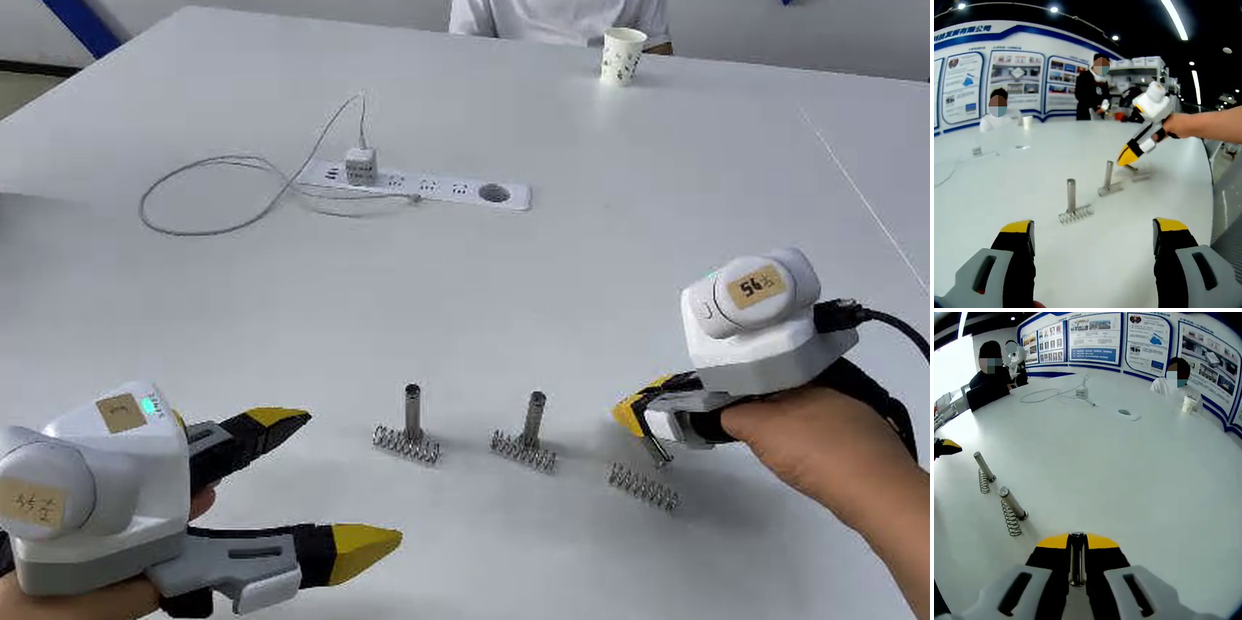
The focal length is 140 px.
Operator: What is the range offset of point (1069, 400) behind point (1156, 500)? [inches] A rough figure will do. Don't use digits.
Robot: Ten inches.
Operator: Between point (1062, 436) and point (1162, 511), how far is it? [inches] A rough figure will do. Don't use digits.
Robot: Nine inches.
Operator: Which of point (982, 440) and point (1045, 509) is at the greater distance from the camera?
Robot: Point (982, 440).
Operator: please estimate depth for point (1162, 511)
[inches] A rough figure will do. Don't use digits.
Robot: Seven inches.
